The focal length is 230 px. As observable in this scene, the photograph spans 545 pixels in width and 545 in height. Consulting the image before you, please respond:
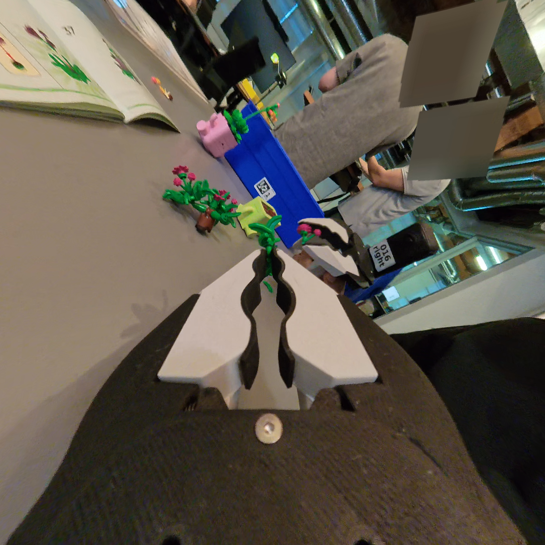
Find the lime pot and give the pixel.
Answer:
[255, 218]

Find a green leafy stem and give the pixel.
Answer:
(269,246)

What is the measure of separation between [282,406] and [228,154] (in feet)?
1.502

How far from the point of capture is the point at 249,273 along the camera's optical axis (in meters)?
0.107

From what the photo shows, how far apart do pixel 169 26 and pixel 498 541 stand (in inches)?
122.47

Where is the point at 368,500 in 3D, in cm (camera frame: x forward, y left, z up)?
(4.1, -1.7, -4.1)

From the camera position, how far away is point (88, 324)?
0.344ft

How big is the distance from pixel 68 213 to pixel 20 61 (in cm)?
10.3

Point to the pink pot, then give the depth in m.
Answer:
(217, 135), 0.365 m

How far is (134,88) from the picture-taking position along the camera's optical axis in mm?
227

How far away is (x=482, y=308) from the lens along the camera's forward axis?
2.649m

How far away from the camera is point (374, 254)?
0.337 metres

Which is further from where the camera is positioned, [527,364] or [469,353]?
[469,353]

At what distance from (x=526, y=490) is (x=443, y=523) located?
0.276 meters

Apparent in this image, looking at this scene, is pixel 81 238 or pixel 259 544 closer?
pixel 259 544

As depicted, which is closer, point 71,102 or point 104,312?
point 104,312

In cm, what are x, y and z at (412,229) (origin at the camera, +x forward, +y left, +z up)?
(29.1, -17.8, 5.4)

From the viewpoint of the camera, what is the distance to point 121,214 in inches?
6.13

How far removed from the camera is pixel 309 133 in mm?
1096

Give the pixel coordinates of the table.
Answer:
[73,236]

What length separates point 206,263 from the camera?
21.0cm
